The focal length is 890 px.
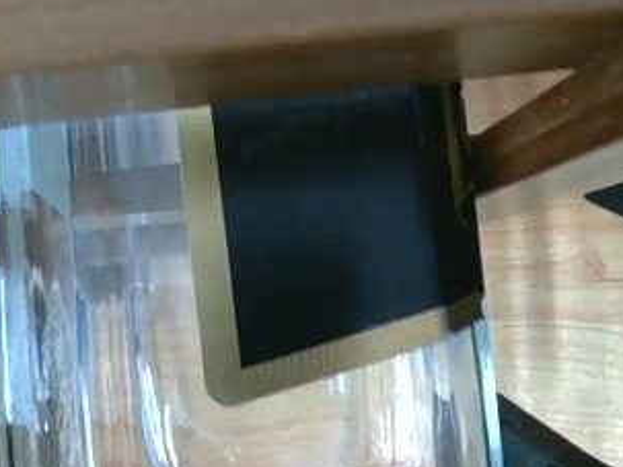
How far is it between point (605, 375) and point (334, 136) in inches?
7.36

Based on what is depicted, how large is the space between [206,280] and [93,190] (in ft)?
0.05

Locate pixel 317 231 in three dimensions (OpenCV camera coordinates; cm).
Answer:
(0.1, 0.0, 8.8)

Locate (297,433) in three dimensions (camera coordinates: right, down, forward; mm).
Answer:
(-2, 20, 90)

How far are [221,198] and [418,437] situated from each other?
0.107ft

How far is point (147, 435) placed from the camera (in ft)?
0.29

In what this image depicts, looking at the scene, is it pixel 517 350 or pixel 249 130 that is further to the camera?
pixel 517 350

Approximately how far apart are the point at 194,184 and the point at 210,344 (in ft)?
0.05

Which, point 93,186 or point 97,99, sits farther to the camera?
point 93,186

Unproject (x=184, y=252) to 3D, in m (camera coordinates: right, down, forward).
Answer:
(-0.013, 0.002, 0.088)

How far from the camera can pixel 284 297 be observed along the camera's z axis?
0.286 feet

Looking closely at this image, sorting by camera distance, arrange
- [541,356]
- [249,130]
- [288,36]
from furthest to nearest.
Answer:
[541,356] → [249,130] → [288,36]

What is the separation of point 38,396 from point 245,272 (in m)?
0.03

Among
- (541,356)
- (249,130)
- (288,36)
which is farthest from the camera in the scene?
(541,356)

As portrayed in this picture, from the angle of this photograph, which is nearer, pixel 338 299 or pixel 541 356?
pixel 338 299

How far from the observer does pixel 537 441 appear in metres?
0.11

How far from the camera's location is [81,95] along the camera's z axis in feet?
0.21

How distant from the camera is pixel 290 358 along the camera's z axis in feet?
0.29

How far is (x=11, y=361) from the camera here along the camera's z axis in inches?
3.67

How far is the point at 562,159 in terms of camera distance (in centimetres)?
8.2

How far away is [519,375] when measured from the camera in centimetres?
26.5

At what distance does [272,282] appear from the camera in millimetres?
87
